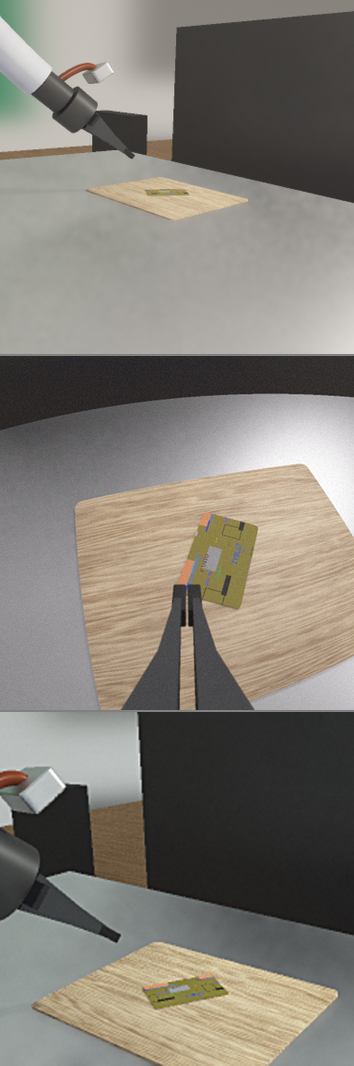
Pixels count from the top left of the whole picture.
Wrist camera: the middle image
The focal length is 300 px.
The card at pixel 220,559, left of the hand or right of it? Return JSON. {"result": "right"}
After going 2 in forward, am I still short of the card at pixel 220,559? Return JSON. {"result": true}
